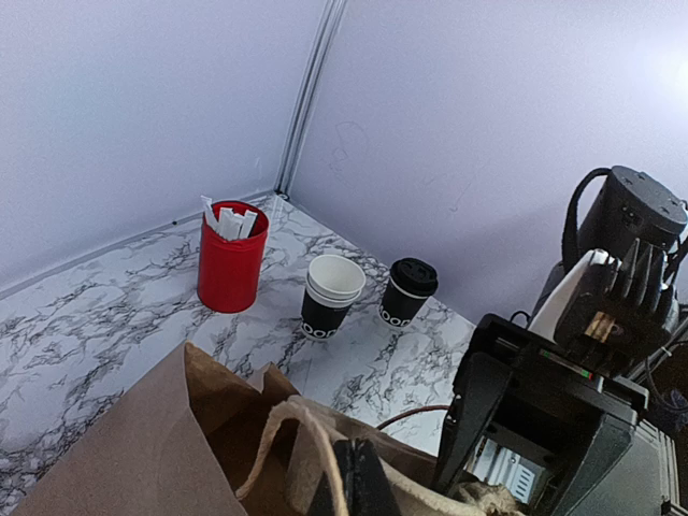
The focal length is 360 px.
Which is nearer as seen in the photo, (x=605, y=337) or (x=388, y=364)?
(x=605, y=337)

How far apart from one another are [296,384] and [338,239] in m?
0.419

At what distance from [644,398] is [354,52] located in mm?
850

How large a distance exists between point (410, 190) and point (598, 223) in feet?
2.131

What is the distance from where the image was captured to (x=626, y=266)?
87 millimetres

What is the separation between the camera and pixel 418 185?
0.790 meters

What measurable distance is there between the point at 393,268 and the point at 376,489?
1.866 feet

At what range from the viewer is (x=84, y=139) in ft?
1.499

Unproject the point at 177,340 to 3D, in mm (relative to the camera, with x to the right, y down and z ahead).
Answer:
(-262, 114, 500)

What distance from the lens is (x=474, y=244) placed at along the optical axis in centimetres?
76.3

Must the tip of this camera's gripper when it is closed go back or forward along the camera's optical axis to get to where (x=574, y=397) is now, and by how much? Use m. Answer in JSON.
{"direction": "forward", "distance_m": 0.040}

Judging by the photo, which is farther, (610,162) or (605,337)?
(610,162)

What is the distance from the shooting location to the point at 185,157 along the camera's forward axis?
0.668 metres

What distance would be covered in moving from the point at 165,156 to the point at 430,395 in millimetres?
655

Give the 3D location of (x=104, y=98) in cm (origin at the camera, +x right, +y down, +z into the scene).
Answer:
(-39.6, -26.8, 44.9)

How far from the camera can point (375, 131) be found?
0.801 metres

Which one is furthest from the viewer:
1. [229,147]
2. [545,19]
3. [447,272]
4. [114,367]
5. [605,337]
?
[447,272]

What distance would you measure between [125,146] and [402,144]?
0.572 meters

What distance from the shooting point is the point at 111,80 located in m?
0.439

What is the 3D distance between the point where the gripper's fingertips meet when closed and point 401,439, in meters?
0.448

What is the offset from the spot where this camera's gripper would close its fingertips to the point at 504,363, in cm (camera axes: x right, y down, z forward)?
(7.6, -0.4, 7.3)

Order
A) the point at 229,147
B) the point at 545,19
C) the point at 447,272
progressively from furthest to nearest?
the point at 447,272 > the point at 229,147 > the point at 545,19

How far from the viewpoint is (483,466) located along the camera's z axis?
480mm

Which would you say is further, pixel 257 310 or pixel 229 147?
pixel 229 147

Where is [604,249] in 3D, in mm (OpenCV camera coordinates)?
(141, -8, 168)

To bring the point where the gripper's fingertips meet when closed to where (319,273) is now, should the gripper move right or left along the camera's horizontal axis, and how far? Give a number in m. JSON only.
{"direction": "left", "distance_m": 0.046}

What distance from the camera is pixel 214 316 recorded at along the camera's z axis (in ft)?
1.836
